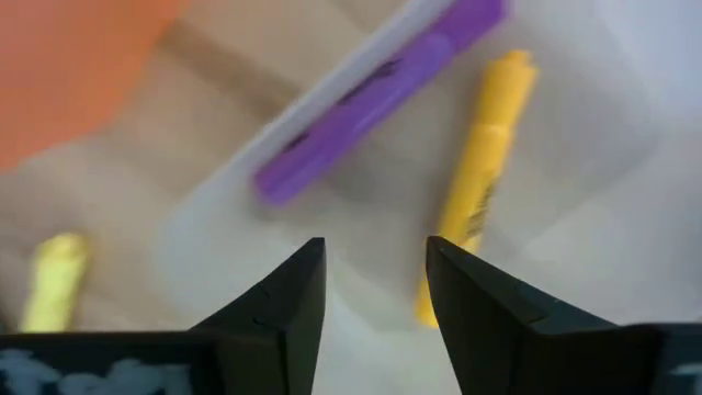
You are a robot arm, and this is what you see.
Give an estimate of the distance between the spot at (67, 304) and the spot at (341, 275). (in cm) 13.3 centimeters
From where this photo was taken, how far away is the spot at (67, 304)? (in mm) 171 millimeters
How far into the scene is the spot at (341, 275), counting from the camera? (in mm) 178 millimeters
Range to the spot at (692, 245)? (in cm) 17.6 centimeters
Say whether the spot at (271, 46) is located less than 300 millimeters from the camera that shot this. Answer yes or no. Yes
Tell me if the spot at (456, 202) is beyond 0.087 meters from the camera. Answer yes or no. Yes
